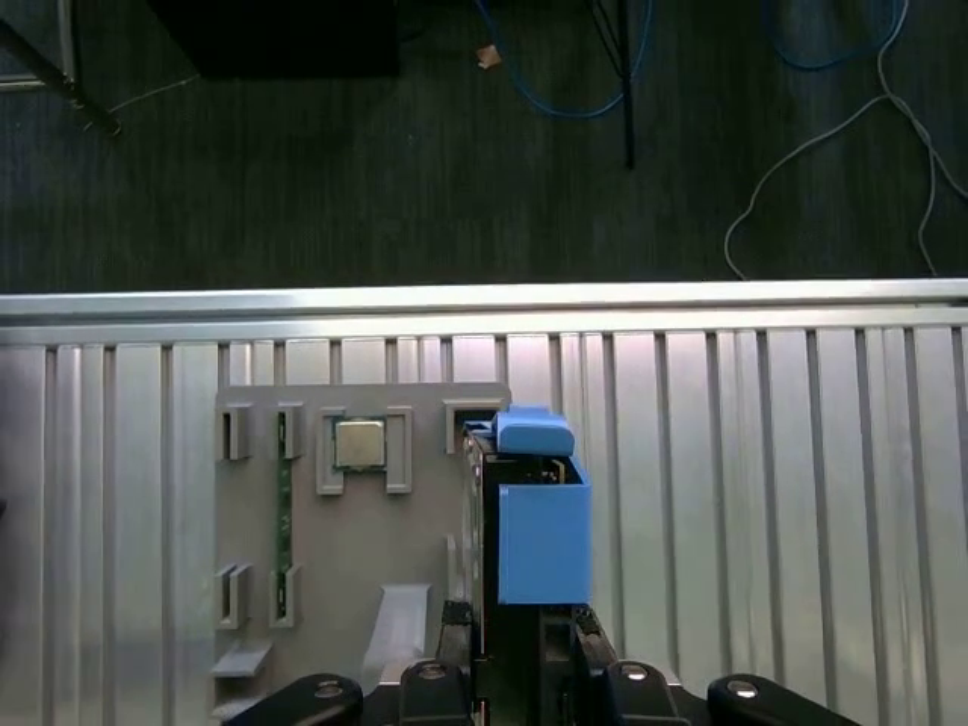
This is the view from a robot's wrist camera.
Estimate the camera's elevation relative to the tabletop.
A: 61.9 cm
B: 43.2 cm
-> B
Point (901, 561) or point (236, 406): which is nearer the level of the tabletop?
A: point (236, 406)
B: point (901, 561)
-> B
